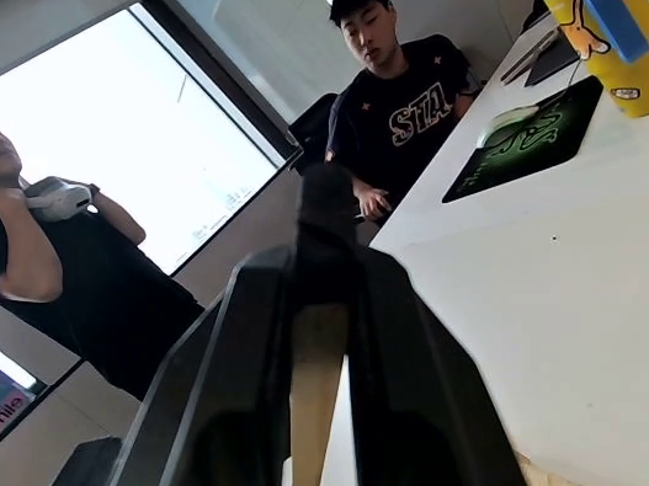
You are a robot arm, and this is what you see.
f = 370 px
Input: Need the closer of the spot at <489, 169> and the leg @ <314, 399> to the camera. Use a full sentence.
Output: Measured from the camera, the closer of the spot at <489, 169> and the leg @ <314, 399> is the leg @ <314, 399>.
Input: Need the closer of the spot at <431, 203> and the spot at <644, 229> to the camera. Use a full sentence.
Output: Measured from the camera, the closer of the spot at <431, 203> and the spot at <644, 229> is the spot at <644, 229>.
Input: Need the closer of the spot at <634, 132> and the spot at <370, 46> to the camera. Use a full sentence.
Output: Measured from the camera, the closer of the spot at <634, 132> and the spot at <370, 46> is the spot at <634, 132>.
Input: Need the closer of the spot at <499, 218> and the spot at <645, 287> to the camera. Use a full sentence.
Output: Measured from the camera, the closer of the spot at <499, 218> and the spot at <645, 287> is the spot at <645, 287>.
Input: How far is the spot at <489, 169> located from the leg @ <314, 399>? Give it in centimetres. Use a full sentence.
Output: The vector from the spot at <489, 169> to the leg @ <314, 399> has a length of 69.5 cm.
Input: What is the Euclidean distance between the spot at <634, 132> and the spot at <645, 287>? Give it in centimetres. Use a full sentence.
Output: As the crow flies, the spot at <634, 132> to the spot at <645, 287> is 27.4 cm.
